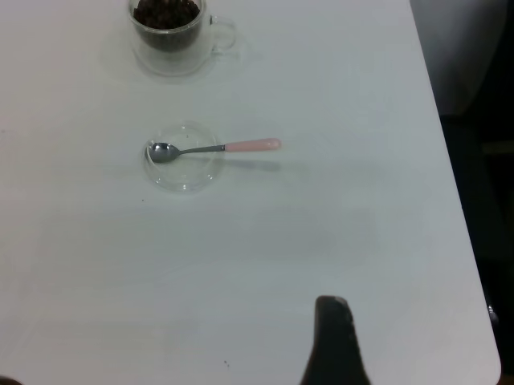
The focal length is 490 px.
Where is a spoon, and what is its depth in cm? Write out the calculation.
Position in the image: (163, 152)
Edge pixels: (149, 153), (279, 148)
Size in pixels = sqrt((279 - 149)^2 + (153 - 148)^2) = 130 px
Actual size: about 14.1 cm
Depth = focal length * actual size / size in pixels = 490 * 14.1 / 130 = 53.1 cm
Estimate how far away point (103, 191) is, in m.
0.508
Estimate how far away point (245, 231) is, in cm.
49.4
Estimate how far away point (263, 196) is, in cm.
51.3
